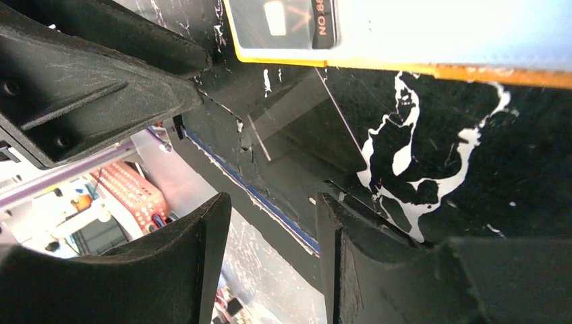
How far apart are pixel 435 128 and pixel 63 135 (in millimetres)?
172

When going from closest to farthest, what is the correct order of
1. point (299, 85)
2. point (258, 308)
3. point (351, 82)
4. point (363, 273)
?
point (363, 273)
point (351, 82)
point (299, 85)
point (258, 308)

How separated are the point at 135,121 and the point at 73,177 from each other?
0.597 m

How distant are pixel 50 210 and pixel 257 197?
1210 mm

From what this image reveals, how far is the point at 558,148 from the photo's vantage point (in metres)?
0.073

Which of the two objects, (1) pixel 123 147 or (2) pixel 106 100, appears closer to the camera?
(2) pixel 106 100

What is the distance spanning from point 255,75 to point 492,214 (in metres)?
0.124

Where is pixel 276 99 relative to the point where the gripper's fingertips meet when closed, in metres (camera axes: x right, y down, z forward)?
(0.003, -0.052, 0.005)

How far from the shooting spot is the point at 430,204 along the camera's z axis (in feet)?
0.364

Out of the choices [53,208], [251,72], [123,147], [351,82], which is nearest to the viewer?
[351,82]

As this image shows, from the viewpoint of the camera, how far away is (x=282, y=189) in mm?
200

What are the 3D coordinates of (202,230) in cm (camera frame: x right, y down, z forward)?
(-2.8, 2.2, 9.8)

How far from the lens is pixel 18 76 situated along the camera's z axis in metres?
0.129

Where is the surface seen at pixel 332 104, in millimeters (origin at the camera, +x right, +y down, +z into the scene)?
(20, -26, 125)

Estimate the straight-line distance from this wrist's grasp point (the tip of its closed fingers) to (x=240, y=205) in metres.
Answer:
0.137

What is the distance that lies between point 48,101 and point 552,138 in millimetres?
192

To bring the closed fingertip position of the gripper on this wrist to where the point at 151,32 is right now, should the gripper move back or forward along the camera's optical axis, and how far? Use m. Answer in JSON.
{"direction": "forward", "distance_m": 0.021}

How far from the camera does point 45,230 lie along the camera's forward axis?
1.079 metres

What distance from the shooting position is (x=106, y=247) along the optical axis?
7.812 ft

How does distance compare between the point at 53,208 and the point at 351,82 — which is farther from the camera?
the point at 53,208

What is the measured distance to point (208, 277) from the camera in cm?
10.5

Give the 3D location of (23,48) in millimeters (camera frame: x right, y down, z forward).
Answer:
(-111, -49, 122)

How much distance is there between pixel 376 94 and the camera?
0.106 metres

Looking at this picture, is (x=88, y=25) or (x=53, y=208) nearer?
(x=88, y=25)

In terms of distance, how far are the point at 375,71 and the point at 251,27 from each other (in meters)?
0.055

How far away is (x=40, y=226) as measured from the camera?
1062 mm

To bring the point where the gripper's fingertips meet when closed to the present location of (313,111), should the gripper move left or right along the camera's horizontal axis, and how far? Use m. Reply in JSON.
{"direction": "right", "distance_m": 0.020}
